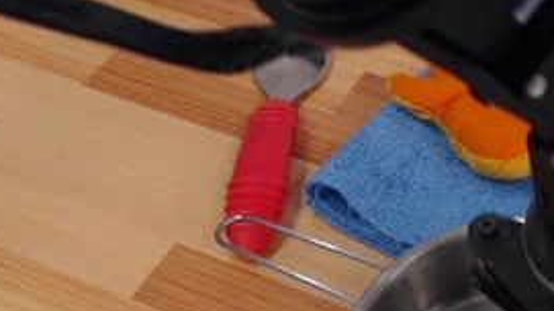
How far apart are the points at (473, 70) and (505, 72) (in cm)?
0.9
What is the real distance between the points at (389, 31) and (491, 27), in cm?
3.1
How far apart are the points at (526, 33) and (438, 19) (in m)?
0.02
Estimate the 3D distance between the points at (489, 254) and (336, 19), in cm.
17.7
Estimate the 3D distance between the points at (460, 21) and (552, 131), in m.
0.03
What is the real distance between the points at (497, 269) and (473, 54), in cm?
14.5
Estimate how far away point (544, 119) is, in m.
0.21
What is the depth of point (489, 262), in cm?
33.5
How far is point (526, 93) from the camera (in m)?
0.20
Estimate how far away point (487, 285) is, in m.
0.36
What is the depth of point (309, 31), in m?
0.17
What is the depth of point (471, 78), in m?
0.20
